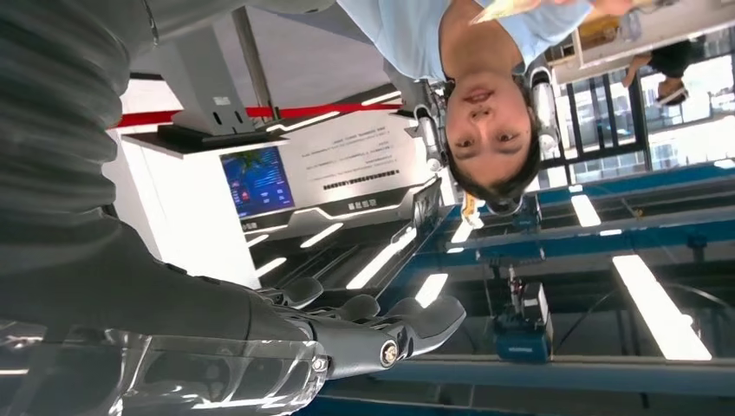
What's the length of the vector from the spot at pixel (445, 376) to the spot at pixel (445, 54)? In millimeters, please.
Roughly 2071 mm.
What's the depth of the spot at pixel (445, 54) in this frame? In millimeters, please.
Roughly 642 mm.
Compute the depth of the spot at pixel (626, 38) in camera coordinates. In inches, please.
Roughly 87.1 in.
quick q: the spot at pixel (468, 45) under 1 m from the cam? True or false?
True.
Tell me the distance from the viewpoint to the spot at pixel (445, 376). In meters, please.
Roughly 2.247 m.
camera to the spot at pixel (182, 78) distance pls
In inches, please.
Roughly 48.2 in.
